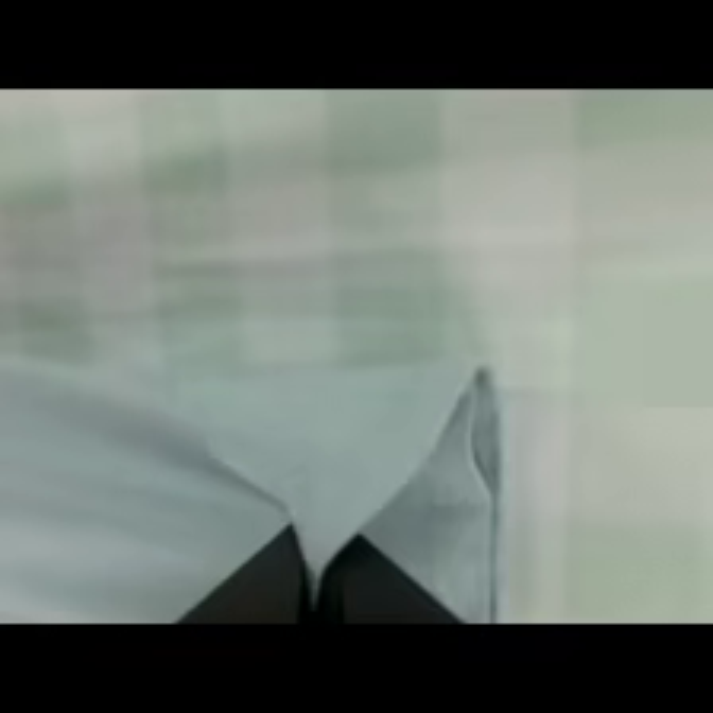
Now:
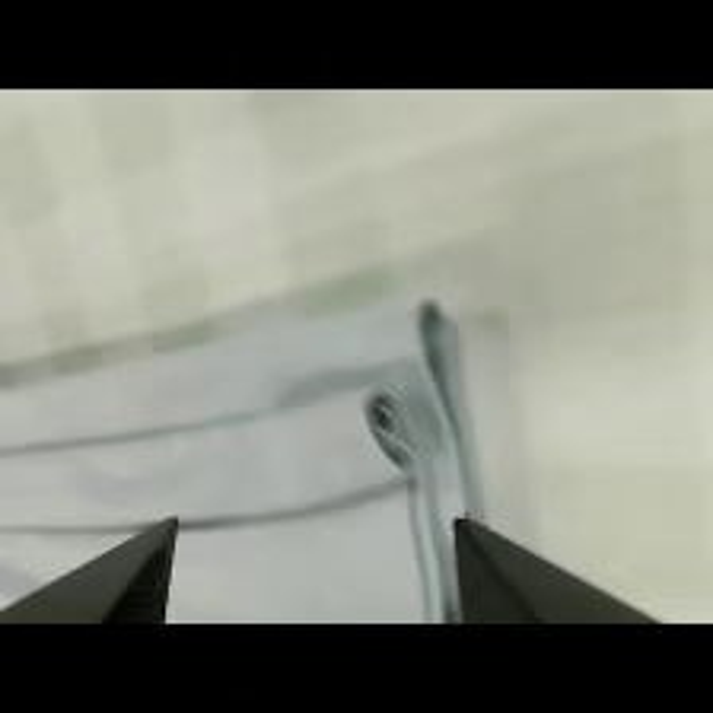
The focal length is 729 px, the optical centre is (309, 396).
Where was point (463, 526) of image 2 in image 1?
on the gripper
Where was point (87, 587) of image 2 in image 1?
on the gripper
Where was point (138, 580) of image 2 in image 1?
on the gripper
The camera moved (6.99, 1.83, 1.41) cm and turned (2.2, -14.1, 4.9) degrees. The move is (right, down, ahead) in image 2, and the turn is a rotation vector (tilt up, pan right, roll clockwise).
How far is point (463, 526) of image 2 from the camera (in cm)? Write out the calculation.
Match in image 1: it moves with the camera, so can't triangulate
Depth by eye ≈ 19.0 cm
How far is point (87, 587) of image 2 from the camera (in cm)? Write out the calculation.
Match in image 1: it moves with the camera, so can't triangulate
Depth by eye ≈ 14.7 cm
